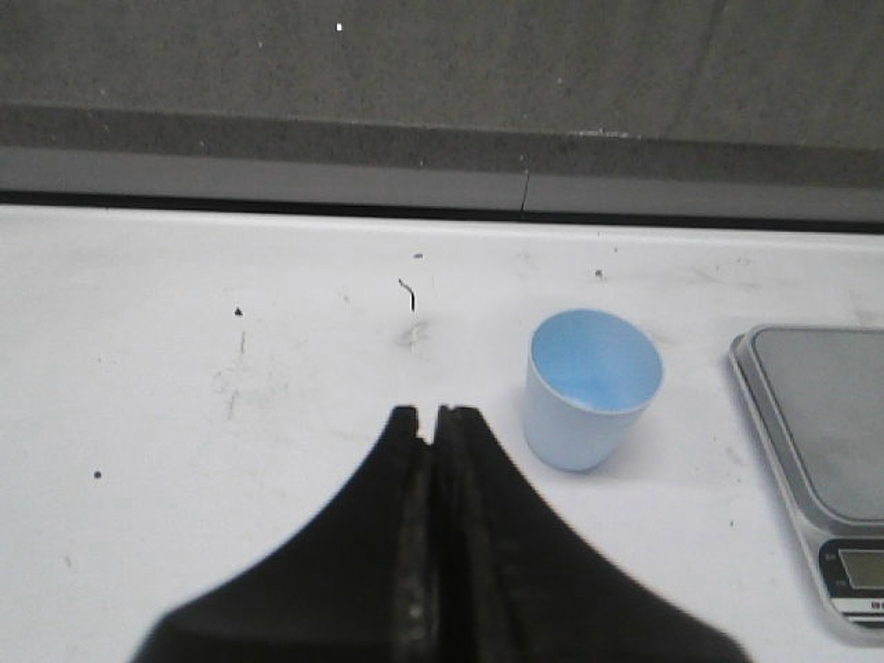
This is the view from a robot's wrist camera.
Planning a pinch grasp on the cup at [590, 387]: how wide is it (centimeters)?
7.0 centimeters.
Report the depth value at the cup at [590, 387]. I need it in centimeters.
44.9 centimeters.
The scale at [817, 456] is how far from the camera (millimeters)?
399 millimeters.
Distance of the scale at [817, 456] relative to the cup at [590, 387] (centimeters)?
13.5 centimeters.
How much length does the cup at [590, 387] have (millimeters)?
100 millimeters.
